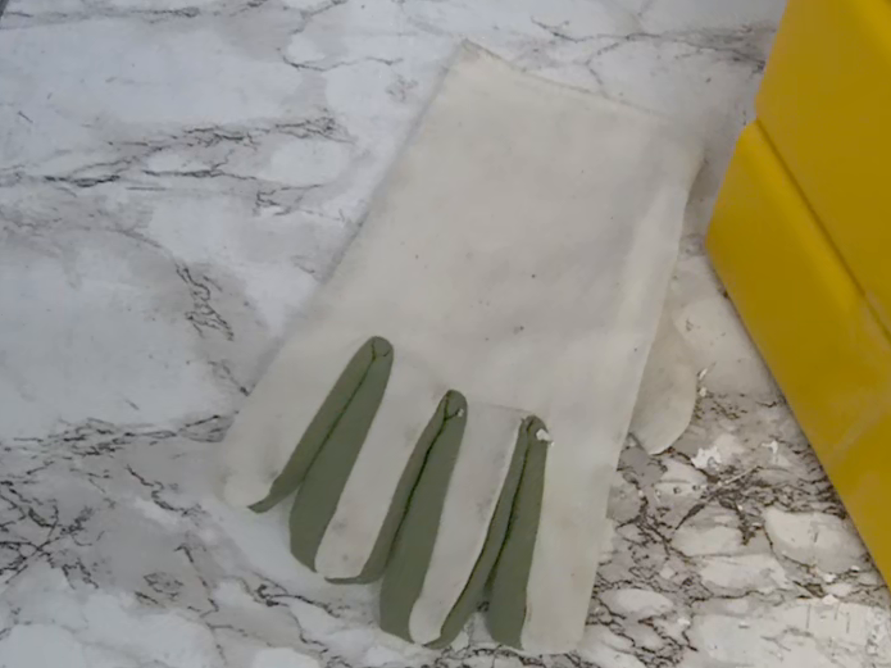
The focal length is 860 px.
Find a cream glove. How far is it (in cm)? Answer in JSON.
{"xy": [490, 359], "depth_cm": 34.9}
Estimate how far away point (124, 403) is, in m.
0.334
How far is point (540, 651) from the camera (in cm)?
30.7
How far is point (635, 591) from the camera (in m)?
0.324
